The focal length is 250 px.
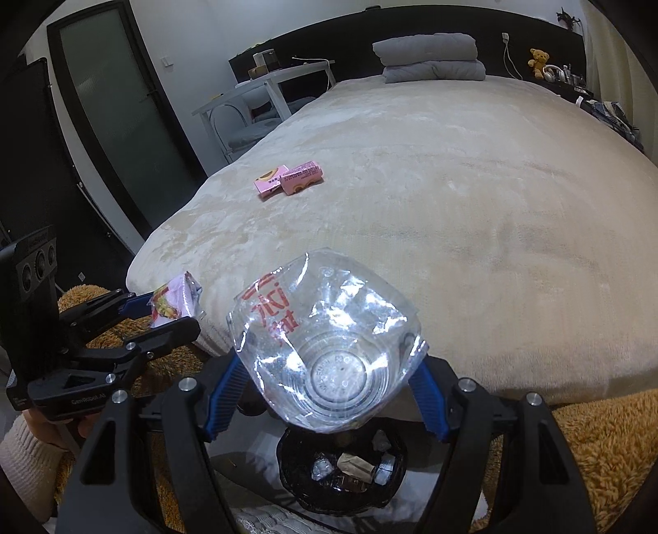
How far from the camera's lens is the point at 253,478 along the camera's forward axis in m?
0.487

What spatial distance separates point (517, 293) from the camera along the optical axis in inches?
6.88

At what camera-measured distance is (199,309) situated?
157mm

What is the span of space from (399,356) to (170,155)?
73.33 inches

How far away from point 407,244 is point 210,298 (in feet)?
0.766

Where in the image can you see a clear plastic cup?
(325, 345)

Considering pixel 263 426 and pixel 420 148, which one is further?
pixel 263 426

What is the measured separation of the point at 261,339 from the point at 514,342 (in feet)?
0.623

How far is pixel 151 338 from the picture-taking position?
12.5 cm

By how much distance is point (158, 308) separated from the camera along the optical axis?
0.501 ft

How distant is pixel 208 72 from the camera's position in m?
1.415

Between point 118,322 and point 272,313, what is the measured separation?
168mm

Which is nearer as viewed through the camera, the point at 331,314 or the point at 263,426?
the point at 331,314

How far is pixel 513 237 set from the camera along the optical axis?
0.677 feet

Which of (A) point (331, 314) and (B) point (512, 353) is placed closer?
(A) point (331, 314)

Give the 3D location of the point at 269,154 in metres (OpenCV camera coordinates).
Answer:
(-0.130, -0.276, 0.535)

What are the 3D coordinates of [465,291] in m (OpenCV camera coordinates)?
(0.122, 0.016, 0.196)

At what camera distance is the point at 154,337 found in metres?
0.126
